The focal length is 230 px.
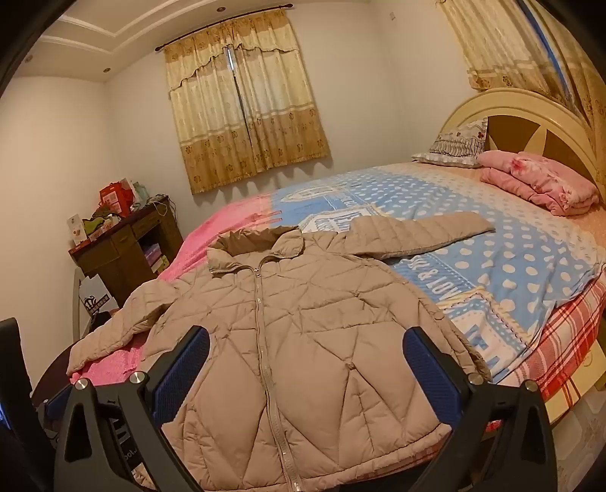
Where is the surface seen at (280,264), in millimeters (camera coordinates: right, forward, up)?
(-58, 511, -12)

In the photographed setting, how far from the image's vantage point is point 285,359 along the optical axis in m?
0.278

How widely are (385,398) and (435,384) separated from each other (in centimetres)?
16.3

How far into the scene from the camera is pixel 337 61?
5.570 feet

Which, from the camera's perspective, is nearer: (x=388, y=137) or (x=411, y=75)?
(x=411, y=75)

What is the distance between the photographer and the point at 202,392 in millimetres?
249

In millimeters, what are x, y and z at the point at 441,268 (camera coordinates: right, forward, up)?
(259, 395, -18)

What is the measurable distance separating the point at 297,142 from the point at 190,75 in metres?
1.415

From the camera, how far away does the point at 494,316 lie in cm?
25.9

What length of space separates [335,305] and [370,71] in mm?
2504

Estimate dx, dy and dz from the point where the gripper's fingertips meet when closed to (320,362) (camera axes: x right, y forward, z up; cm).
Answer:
(1.5, 13.6, -9.0)

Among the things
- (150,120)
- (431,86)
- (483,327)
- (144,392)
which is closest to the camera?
(144,392)

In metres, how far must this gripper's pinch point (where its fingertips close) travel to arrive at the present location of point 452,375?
0.082

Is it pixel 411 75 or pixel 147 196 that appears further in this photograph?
pixel 147 196

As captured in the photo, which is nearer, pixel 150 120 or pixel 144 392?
pixel 144 392

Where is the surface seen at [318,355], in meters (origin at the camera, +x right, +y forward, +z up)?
(0.014, 0.275, -0.121)

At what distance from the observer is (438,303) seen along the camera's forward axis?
32.6 centimetres

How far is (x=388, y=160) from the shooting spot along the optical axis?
218.9 centimetres

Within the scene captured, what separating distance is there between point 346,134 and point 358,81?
62.0 centimetres

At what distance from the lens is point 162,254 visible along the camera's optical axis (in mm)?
2064

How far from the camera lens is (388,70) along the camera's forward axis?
5.650 ft

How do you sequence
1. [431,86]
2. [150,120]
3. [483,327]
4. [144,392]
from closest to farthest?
1. [144,392]
2. [483,327]
3. [431,86]
4. [150,120]

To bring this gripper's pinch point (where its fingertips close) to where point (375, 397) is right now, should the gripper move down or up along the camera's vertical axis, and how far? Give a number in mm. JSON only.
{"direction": "down", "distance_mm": 113}

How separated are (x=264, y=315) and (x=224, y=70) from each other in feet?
8.075

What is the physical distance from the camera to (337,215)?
2.453ft

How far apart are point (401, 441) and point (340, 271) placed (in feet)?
1.027

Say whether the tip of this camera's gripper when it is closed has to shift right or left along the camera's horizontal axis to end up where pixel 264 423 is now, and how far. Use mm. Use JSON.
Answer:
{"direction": "left", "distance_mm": 49}
